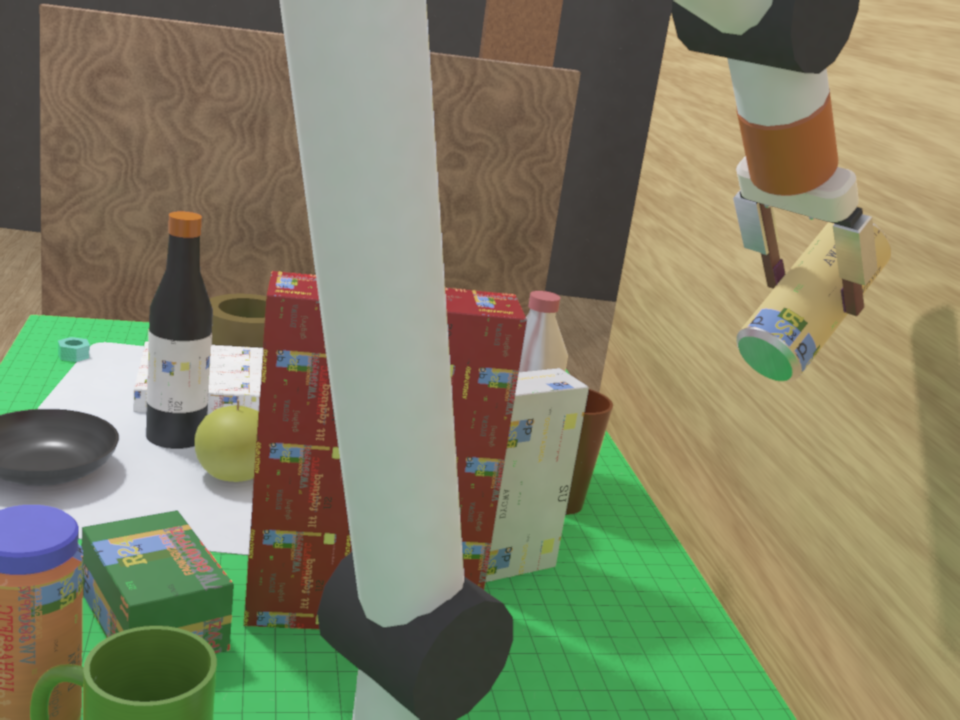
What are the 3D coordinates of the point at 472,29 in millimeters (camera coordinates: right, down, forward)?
(-25, -1111, 3649)

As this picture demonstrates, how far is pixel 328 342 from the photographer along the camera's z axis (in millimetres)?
489

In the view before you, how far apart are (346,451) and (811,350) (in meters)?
0.40

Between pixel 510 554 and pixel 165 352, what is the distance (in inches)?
15.31

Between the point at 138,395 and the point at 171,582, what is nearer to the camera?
the point at 171,582

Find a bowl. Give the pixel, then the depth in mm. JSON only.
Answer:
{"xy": [53, 445], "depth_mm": 1042}

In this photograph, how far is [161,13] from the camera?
11.796 feet

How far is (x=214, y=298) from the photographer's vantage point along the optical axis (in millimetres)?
1374

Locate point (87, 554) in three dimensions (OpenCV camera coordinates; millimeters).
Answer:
(-294, 146, 814)

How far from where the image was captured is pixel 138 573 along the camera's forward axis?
77.4 cm

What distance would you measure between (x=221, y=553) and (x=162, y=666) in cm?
27.6

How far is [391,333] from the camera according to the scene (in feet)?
1.54

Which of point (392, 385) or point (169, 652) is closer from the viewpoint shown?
point (392, 385)

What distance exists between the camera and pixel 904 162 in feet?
2.84

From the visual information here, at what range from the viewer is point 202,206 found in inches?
58.63

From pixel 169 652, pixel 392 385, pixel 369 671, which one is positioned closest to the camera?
pixel 392 385

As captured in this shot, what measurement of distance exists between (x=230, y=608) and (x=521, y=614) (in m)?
0.24

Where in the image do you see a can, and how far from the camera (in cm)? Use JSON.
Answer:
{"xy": [801, 310], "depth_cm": 76.7}

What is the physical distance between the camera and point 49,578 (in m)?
0.63
